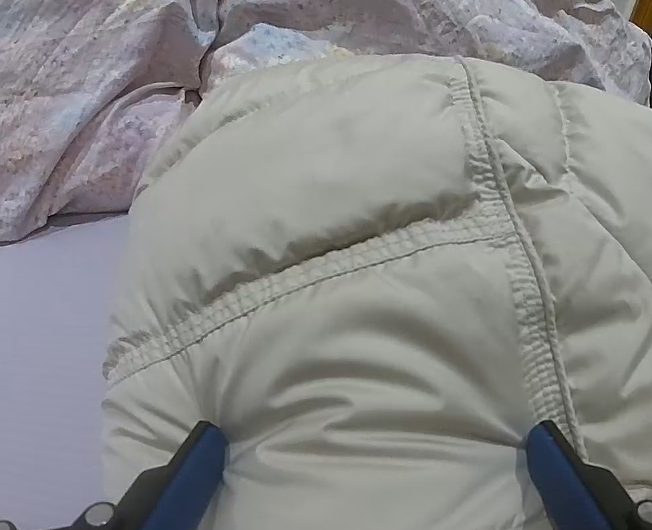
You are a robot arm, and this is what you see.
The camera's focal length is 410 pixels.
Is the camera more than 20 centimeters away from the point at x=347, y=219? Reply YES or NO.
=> NO
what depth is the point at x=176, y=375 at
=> 11.4 centimeters
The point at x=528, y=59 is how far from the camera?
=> 33.6 centimeters
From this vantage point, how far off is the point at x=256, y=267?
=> 11.4 centimeters
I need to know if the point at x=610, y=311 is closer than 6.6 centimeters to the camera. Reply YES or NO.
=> NO
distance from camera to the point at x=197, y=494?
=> 8.4 centimeters
